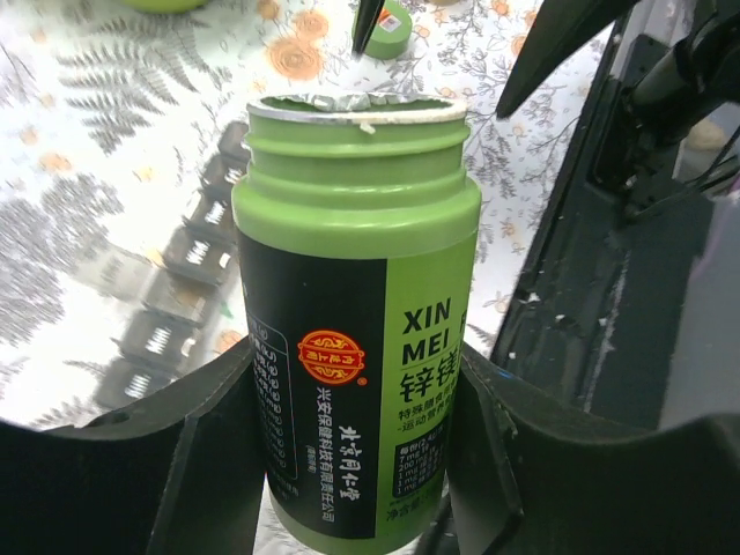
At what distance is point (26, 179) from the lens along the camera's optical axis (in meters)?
0.294

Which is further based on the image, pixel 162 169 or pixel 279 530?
pixel 162 169

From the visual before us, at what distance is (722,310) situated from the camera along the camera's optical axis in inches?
14.26

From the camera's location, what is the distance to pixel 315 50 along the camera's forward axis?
1.223 ft

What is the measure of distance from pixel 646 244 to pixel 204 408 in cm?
39.4

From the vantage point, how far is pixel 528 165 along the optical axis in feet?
1.224

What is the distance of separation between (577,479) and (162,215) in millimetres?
305

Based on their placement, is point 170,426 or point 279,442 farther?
point 279,442

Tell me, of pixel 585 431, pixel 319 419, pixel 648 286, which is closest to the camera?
pixel 585 431

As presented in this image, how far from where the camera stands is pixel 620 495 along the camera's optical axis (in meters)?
0.047

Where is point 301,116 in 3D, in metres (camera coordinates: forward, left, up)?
(0.068, 0.009, 0.025)

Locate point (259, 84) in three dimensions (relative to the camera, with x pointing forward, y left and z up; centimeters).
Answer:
(35.2, 7.9, 15.3)

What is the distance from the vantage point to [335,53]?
0.376 meters

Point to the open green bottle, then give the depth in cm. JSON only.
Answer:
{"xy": [347, 231], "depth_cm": 7.1}

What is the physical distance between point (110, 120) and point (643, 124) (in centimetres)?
43.7

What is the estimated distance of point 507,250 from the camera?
342 mm

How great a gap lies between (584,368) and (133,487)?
1.081 ft

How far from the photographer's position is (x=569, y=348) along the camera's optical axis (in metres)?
0.327
